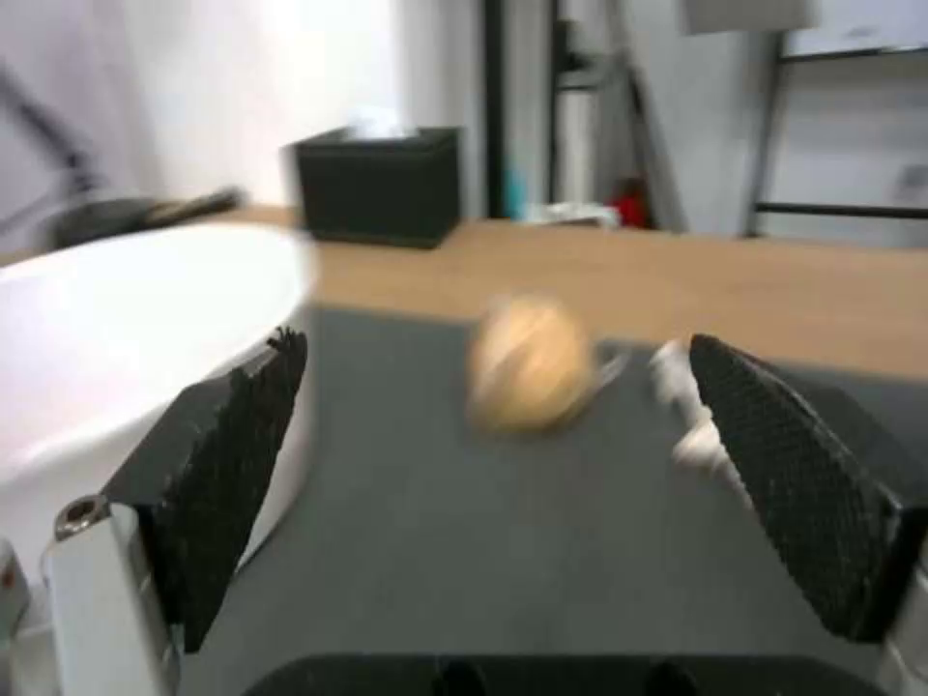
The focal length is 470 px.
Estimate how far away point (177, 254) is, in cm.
34.1
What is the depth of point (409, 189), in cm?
57.3
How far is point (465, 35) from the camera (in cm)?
83.1
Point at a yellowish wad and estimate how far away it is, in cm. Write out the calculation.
Location: (530, 363)
Opposite edges: (468, 363), (597, 363)
Apparent size = 597 - 468 = 129 px
Actual size: about 8.5 cm
Depth = focal length * actual size / apparent size = 470 * 8.5 / 129 = 31.0 cm
